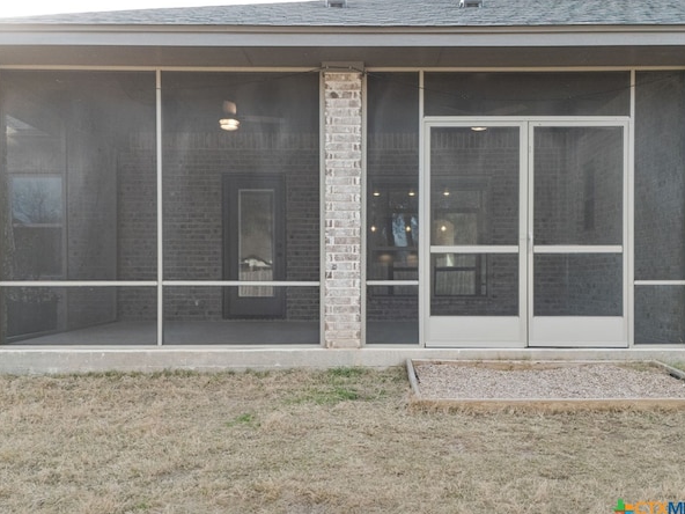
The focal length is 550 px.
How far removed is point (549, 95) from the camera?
5.87 metres

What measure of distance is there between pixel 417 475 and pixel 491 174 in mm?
3669

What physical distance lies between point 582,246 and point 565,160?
36.4 inches

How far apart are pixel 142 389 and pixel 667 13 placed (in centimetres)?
659

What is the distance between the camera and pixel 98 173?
639 cm

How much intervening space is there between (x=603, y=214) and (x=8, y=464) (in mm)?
5637

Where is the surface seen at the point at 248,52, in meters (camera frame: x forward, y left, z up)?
(5.52, 0.94, 2.03)

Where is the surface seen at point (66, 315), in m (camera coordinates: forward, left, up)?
(6.16, 3.05, -0.65)

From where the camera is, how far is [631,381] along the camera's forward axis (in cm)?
501

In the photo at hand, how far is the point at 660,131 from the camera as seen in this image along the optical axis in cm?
586

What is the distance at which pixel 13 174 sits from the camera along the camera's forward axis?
5.96 m

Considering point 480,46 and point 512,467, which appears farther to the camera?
point 480,46

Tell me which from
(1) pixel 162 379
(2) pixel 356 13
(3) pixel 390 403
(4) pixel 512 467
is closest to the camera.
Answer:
(4) pixel 512 467

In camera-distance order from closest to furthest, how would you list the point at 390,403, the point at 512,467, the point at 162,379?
the point at 512,467 < the point at 390,403 < the point at 162,379

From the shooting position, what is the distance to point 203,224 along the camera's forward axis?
6.51 metres

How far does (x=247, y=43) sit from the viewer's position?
5.33 metres

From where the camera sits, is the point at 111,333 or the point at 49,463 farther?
the point at 111,333

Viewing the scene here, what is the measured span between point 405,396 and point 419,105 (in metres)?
3.04

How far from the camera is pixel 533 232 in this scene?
19.2 feet

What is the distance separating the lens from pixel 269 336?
6128mm

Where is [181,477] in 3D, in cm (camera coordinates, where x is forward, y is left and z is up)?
(314, 91, -125)

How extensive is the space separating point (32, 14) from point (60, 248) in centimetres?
265

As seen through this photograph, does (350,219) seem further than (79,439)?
Yes
